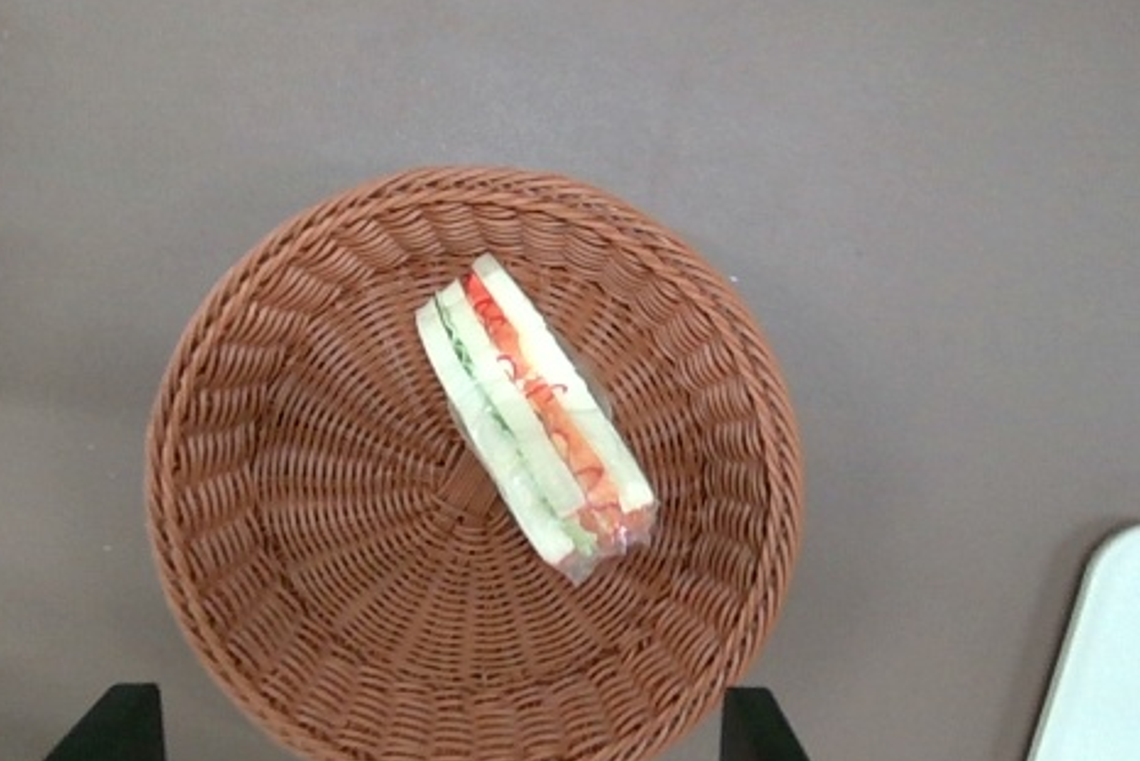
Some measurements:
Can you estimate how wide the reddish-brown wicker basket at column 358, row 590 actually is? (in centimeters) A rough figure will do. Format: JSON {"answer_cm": 29}
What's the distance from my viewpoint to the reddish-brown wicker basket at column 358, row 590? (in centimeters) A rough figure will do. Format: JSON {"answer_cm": 47}
